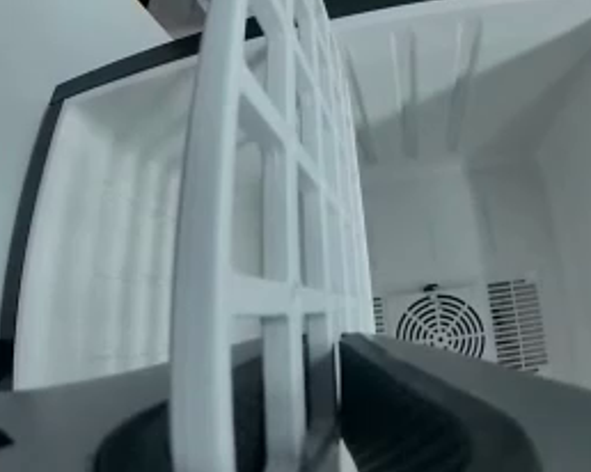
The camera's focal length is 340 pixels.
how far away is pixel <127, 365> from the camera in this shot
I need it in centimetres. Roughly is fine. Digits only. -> 27
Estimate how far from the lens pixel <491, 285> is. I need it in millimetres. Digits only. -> 296
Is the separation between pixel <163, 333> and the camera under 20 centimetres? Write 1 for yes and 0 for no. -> 0
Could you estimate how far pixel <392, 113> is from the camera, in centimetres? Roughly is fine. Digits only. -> 25
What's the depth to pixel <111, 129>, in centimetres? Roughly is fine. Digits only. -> 25
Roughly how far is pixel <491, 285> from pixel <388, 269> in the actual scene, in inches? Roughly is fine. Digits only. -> 4
